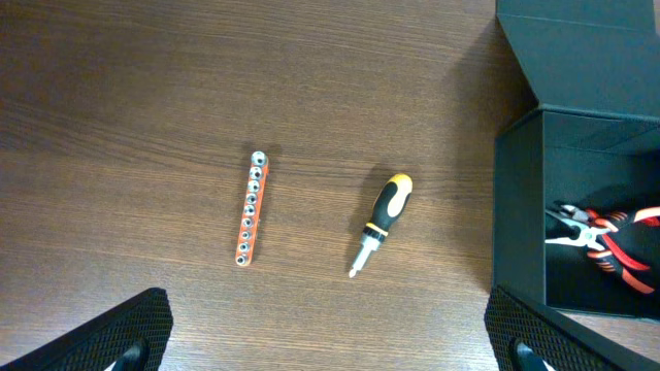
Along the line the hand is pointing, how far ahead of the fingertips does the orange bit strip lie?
approx. 23.0 centimetres

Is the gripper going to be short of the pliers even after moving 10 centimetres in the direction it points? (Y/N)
Y

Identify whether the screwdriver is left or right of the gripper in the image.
right

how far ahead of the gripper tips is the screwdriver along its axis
approx. 21.9 centimetres

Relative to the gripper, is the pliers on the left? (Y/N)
N

